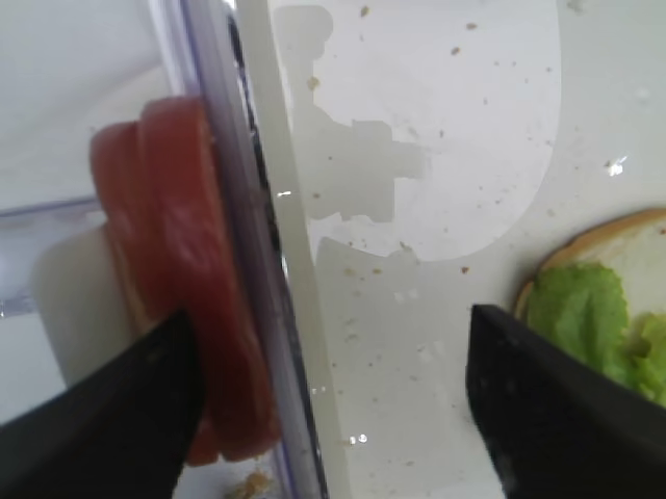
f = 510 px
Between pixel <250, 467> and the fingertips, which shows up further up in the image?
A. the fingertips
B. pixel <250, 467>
A. the fingertips
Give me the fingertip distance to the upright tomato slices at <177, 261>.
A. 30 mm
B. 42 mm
B. 42 mm
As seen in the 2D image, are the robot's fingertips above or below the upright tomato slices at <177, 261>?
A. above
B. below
B. below
